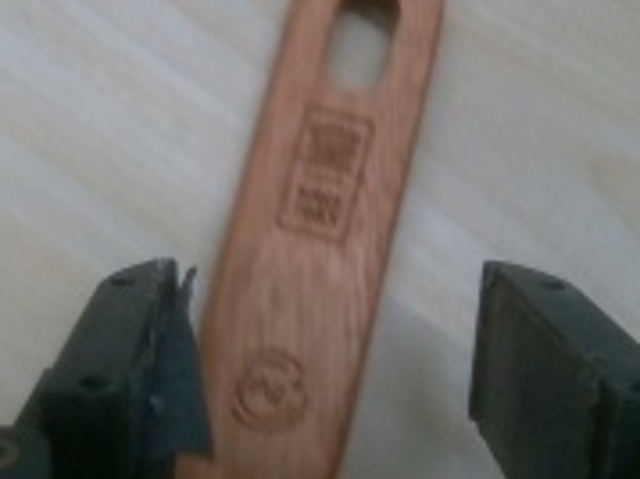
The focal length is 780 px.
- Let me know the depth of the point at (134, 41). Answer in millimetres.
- 134 millimetres.
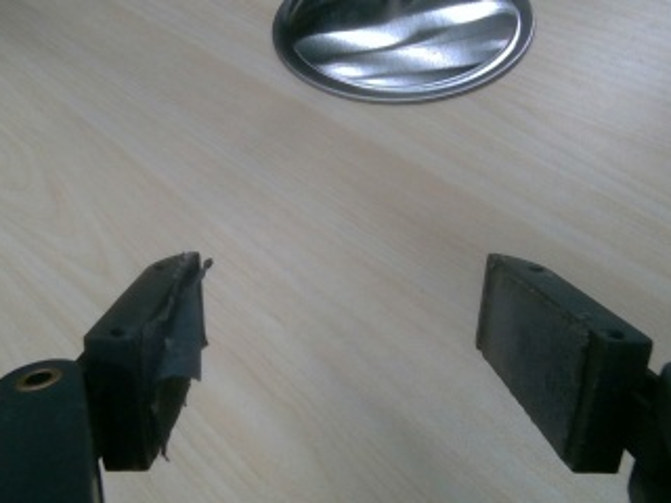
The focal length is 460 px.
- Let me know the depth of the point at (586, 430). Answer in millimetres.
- 73 millimetres.
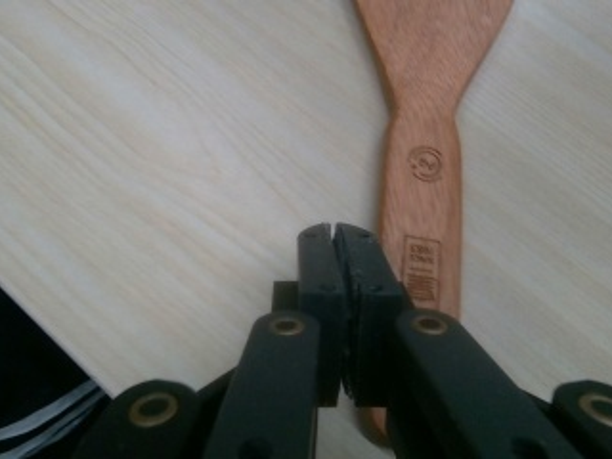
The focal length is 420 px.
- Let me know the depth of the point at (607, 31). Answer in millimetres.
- 166 millimetres.
